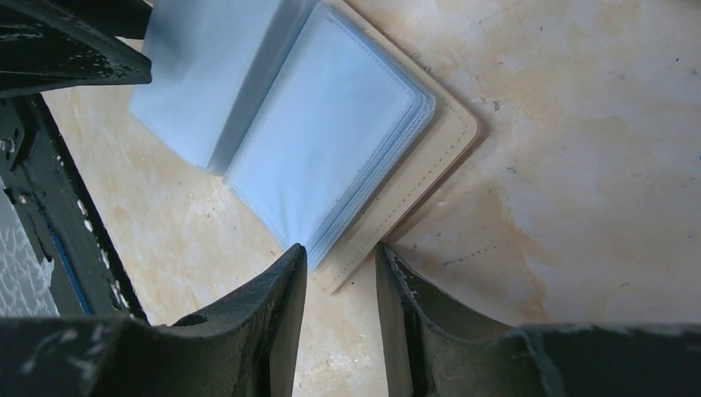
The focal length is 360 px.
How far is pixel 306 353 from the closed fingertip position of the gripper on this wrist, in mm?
72

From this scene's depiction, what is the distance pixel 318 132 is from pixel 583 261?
0.10 metres

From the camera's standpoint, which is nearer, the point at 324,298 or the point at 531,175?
the point at 531,175

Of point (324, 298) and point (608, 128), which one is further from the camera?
point (324, 298)

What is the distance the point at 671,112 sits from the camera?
97mm

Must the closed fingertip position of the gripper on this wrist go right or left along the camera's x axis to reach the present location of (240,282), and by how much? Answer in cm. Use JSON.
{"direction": "left", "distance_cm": 5.8}

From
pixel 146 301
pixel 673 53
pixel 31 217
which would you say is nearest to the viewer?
pixel 673 53

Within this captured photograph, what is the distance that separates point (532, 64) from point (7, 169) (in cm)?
44.6

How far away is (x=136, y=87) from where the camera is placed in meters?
0.17

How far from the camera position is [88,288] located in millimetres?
306

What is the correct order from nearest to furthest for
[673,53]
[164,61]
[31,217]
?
[673,53], [164,61], [31,217]

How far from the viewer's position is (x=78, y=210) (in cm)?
29.2

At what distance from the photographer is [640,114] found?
0.329 ft

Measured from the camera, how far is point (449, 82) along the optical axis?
0.13 metres

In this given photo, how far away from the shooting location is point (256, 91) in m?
0.16

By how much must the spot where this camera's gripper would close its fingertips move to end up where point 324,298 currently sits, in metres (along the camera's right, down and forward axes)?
(-0.009, 0.027, 0.024)

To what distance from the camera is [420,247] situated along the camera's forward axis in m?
0.14

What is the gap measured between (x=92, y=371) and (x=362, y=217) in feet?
0.40

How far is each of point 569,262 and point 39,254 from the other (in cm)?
43.2

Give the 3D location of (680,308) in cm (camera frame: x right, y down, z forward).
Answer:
(9.6, 3.1, 10.3)

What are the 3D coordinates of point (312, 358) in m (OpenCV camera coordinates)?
(-0.020, 0.081, 0.184)

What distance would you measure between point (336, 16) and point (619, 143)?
0.10 meters

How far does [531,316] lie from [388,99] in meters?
0.09

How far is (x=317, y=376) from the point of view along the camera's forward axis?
0.604ft

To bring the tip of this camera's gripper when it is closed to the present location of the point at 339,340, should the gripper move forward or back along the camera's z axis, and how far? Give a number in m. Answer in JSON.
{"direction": "forward", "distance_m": 0.024}

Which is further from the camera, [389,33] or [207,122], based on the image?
[207,122]

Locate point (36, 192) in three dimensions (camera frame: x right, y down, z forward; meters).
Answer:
(-0.289, -0.008, 0.325)
